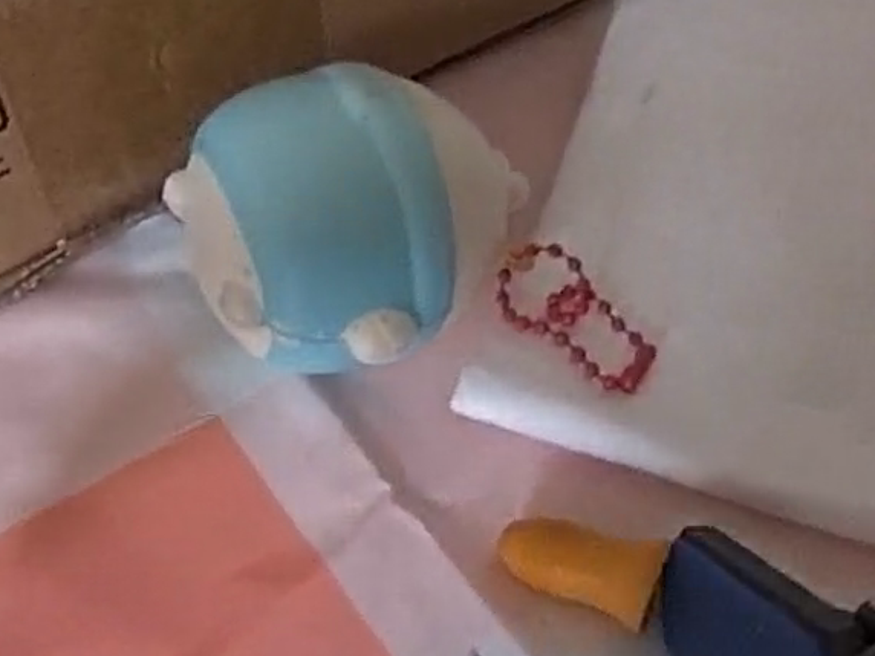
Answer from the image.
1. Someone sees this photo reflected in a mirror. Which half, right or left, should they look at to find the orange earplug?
Left.
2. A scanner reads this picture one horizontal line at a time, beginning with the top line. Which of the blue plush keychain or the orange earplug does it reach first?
The blue plush keychain.
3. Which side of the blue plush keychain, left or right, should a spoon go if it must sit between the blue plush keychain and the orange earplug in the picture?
Right.
